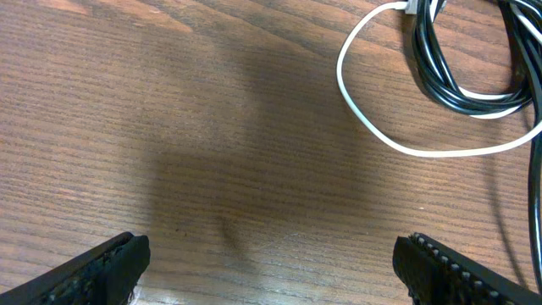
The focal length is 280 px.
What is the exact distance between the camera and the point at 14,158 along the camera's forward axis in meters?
0.142

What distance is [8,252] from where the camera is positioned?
0.438ft

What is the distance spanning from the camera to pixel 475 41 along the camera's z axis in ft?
0.604

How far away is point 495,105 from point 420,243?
122 millimetres

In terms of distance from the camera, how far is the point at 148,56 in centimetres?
16.0

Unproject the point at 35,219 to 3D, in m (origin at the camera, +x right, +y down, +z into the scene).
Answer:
(-0.120, 0.034, 0.137)

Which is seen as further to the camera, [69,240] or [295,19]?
[295,19]

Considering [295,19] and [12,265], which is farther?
[295,19]

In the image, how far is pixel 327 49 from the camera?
17.2cm

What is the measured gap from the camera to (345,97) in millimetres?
165

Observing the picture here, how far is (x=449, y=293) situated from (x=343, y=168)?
0.300 ft

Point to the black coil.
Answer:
[457,77]

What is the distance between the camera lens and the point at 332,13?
0.581 feet

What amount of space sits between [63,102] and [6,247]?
7.8 cm

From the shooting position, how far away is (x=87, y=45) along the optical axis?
0.516ft

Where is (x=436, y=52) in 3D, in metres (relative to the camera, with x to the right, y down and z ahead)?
(0.092, -0.057, 0.154)

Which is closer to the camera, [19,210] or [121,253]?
[121,253]

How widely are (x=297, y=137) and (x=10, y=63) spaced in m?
0.165
